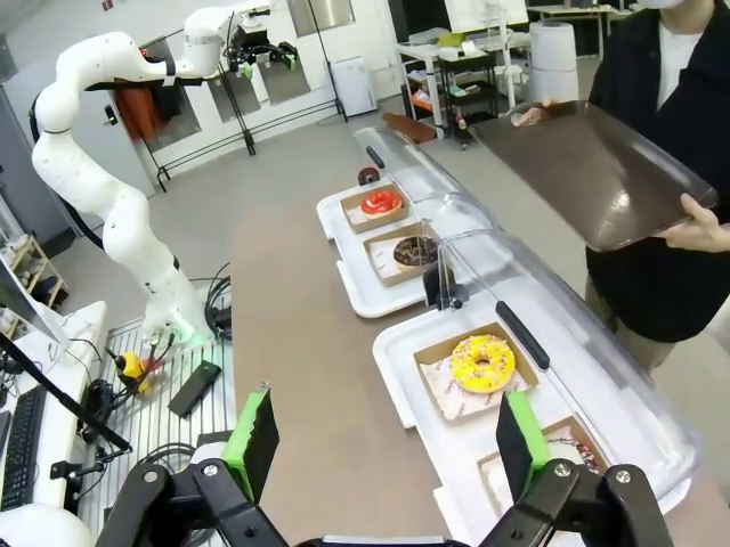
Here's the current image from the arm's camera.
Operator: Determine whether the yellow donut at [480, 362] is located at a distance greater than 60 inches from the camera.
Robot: No
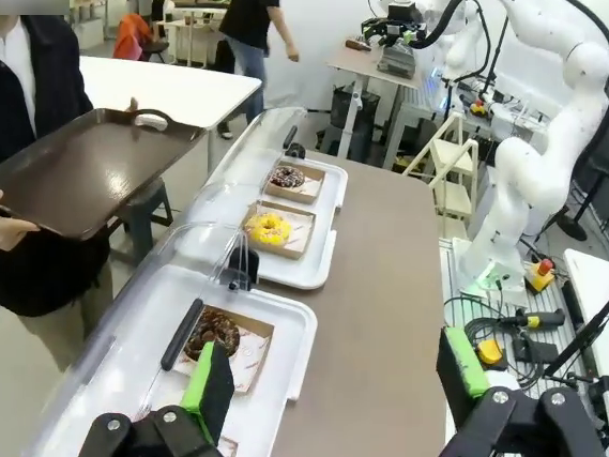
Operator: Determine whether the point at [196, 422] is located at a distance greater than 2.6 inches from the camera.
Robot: Yes
